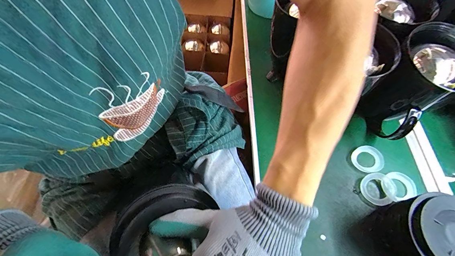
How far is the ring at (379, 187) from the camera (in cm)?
43.4
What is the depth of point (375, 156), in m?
0.462
